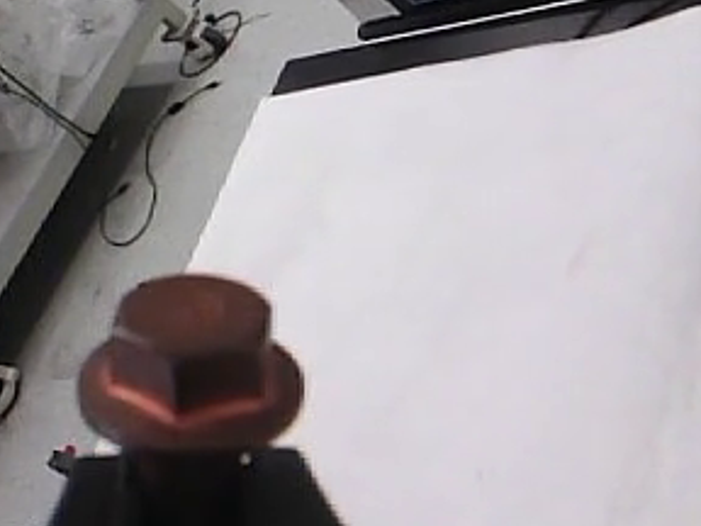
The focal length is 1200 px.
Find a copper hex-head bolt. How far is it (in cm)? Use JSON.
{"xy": [191, 376], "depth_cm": 9.1}
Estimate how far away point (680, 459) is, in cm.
46.8
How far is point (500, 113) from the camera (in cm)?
66.5
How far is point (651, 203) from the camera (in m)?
0.549
